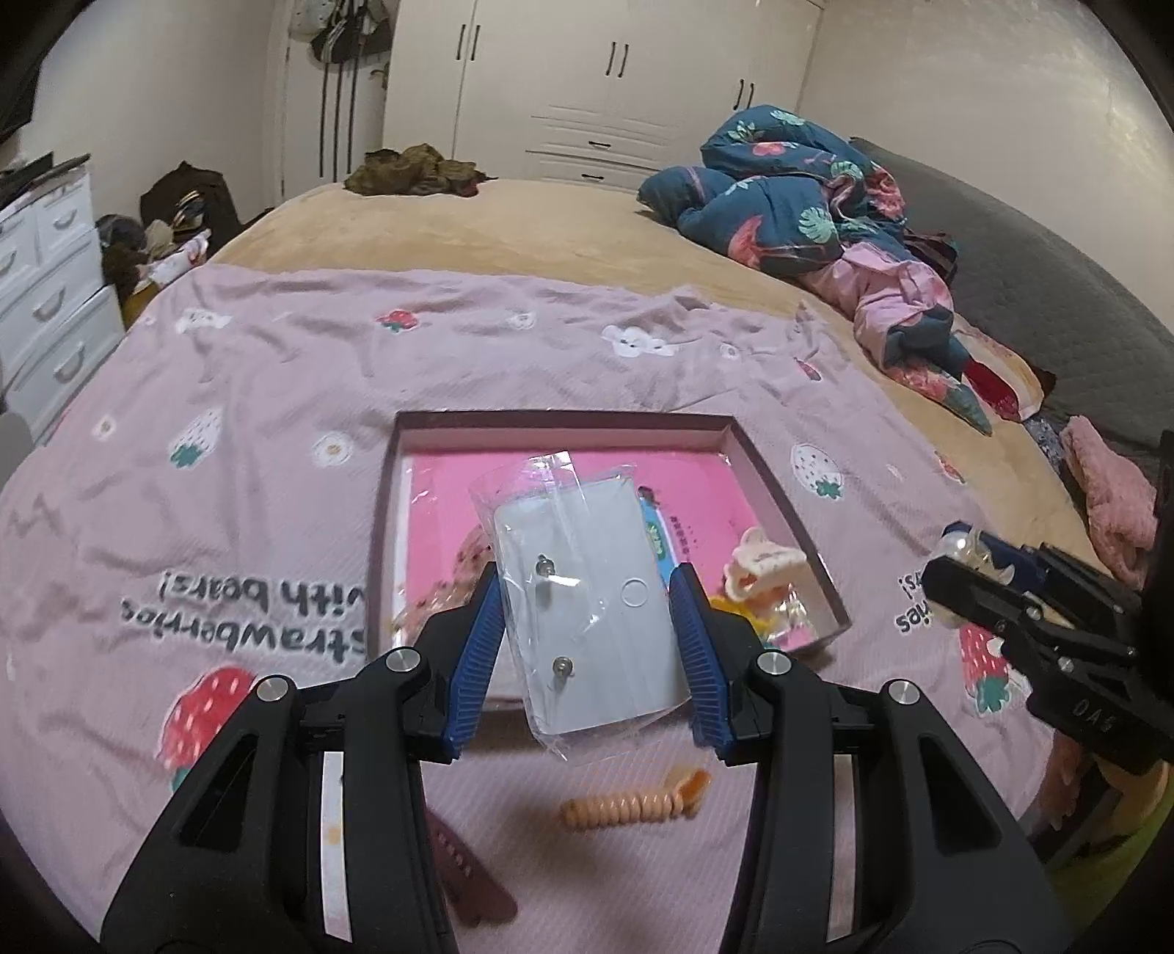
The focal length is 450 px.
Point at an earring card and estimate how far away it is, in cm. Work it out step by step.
Location: (591, 610)
Edge pixels: (513, 621), (663, 586)
Apparent size = √((663 − 513)² + (621 − 586)²) = 154 px
Actual size ≈ 3.9 cm
Distance from the camera = focal length × actual size / apparent size = 450 × 3.9 / 154 = 11.4 cm
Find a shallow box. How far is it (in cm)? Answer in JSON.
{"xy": [514, 426], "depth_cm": 36.4}
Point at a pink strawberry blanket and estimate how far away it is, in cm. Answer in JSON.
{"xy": [221, 412], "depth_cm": 31.5}
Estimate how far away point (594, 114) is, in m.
1.912
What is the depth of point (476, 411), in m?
0.349
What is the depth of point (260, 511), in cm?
26.5
